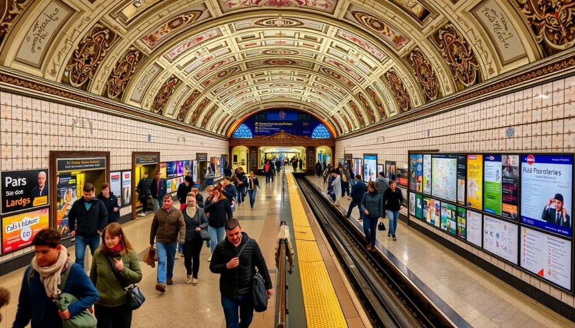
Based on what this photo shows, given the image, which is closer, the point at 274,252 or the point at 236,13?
the point at 274,252

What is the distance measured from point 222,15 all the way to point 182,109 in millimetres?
7084

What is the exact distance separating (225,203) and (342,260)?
3.44 m

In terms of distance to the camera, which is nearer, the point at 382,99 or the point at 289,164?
the point at 382,99

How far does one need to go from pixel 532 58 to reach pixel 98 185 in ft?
34.0

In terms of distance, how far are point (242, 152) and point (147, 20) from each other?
24.0 m

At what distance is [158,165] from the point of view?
11.7 m

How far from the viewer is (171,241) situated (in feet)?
13.4

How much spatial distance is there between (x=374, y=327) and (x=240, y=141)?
980 inches

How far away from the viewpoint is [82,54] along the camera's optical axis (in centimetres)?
687

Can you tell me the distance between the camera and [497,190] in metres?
5.48

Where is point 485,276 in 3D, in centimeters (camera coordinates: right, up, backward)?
(381, -215, -548)

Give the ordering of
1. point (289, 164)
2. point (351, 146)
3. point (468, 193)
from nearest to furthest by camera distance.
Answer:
point (468, 193) < point (351, 146) < point (289, 164)

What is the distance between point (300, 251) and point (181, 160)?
1093 centimetres

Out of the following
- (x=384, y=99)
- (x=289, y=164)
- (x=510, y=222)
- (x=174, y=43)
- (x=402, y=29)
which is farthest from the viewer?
(x=289, y=164)

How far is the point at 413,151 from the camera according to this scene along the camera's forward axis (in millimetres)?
9500

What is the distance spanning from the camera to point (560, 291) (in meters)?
4.10

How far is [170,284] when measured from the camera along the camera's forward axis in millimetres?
4352

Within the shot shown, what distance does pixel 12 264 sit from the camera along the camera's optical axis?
518cm

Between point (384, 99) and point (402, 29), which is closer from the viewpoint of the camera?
point (402, 29)

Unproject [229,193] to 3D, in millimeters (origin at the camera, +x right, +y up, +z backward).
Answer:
(-1321, -664, -6496)

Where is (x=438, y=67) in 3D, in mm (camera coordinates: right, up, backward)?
(4102, 2643, -7777)

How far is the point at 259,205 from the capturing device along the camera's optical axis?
11.4m
